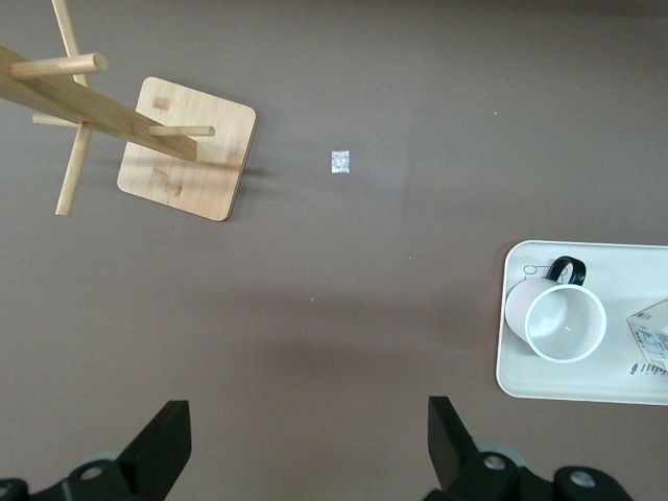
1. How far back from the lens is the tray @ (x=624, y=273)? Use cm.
54.7
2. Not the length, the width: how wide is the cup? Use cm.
9.7
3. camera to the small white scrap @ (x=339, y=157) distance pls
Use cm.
54.9
